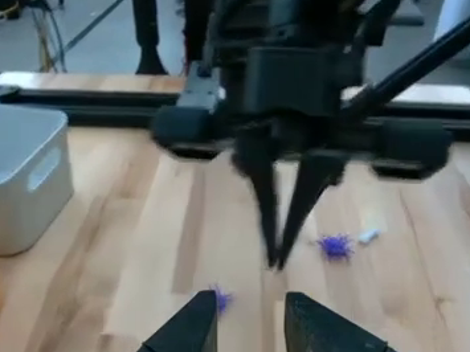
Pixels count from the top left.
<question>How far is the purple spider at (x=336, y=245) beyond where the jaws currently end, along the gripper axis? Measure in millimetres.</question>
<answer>Roughly 271 millimetres ahead of the tips.</answer>
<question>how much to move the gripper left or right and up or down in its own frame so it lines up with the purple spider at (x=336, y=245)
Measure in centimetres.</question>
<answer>You'd move 10.3 centimetres right and 8.8 centimetres down.</answer>
